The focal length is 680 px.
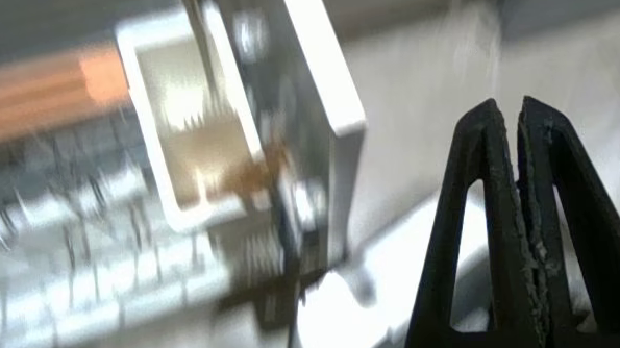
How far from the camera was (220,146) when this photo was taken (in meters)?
0.570

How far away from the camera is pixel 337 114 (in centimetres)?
33.4

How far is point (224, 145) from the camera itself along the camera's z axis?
570 mm

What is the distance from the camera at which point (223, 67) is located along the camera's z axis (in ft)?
1.907

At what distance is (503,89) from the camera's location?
3.708 ft

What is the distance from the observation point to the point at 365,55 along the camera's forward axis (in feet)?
3.645
